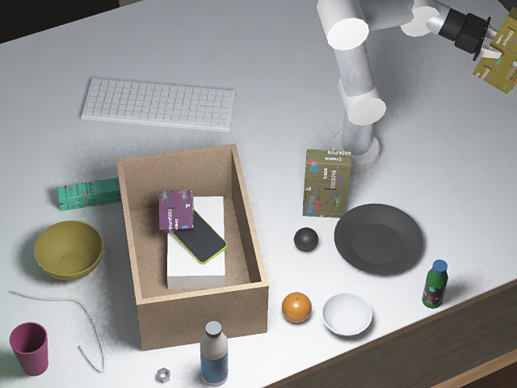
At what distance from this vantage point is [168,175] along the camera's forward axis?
8.118 ft

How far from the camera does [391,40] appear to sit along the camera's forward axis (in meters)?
2.916

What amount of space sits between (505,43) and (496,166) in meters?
0.327

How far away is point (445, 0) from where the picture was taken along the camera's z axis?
9.901 feet

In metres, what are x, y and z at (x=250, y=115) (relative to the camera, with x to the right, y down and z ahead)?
(-0.021, -0.189, 2.738)

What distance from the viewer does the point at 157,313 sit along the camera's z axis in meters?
2.217

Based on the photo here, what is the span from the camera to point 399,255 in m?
2.472

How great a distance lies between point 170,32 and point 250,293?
37.45 inches

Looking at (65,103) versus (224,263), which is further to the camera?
(65,103)

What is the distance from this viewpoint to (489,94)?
9.177 feet

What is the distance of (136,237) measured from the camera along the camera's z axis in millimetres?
2495

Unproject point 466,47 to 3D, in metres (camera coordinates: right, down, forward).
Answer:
(0.453, -0.320, 2.466)

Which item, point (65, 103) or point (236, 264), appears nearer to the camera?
point (236, 264)

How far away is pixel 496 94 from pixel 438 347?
2.532 ft

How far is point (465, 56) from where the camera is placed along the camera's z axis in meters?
2.882

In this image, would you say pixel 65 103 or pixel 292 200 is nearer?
pixel 292 200

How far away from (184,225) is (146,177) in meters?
0.148
